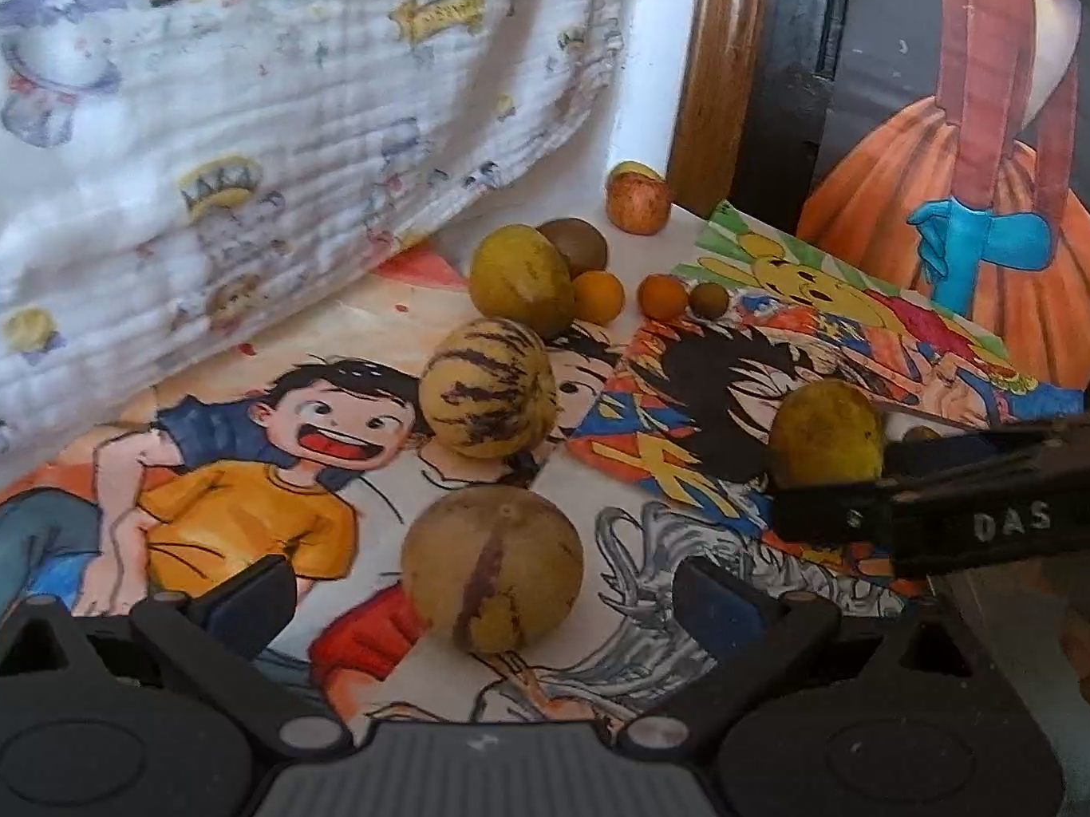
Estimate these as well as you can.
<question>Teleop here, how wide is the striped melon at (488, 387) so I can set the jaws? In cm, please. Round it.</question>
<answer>5 cm</answer>
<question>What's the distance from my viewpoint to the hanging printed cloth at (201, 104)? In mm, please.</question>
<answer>148 mm</answer>
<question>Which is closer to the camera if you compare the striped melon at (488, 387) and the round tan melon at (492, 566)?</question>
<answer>the round tan melon</answer>
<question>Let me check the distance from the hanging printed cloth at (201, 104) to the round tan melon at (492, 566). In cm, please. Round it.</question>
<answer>16 cm</answer>
